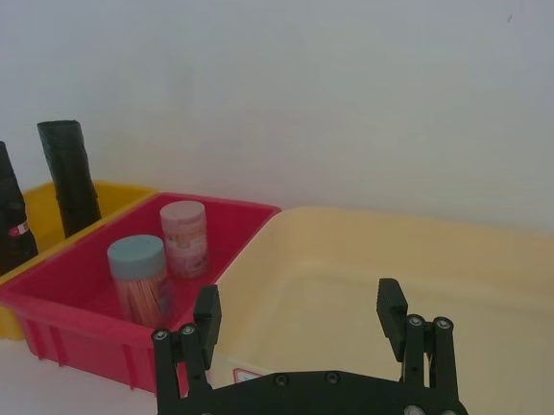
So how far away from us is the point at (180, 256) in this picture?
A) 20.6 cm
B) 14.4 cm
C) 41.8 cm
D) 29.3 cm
C

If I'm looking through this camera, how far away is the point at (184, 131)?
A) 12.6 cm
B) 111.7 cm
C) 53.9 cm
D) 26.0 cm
C

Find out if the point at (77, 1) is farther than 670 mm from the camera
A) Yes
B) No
B

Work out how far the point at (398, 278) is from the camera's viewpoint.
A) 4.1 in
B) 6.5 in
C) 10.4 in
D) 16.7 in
D

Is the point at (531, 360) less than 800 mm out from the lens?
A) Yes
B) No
A

